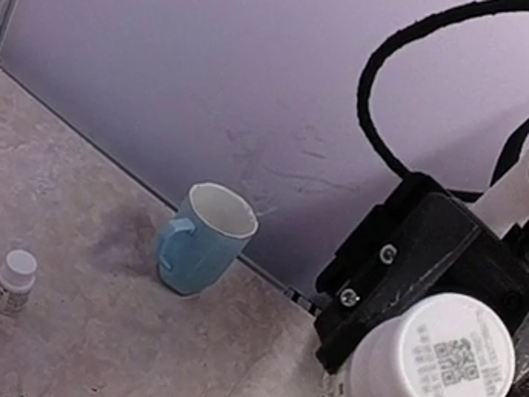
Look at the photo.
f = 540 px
Q: I need the length of the pale blue mug at (205, 239).
A: 13.1 cm
Q: Of the two, the pale blue mug at (205, 239) and the small white bottle at (13, 282), which one is farther back?
A: the pale blue mug
